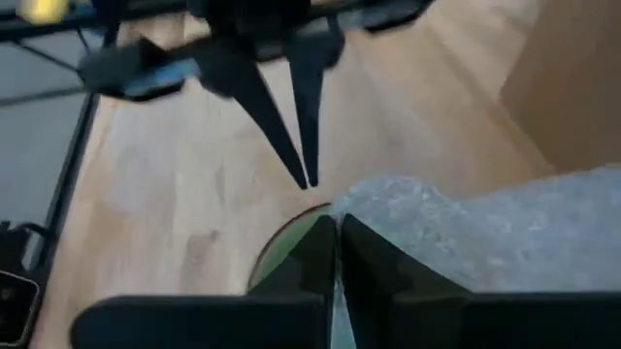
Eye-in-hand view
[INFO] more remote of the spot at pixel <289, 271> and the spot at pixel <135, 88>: the spot at pixel <135, 88>
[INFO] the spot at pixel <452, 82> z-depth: 343 millimeters
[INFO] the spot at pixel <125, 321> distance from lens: 34 millimeters
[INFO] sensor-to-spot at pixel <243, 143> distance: 314 millimeters
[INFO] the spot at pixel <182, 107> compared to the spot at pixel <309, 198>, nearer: the spot at pixel <309, 198>
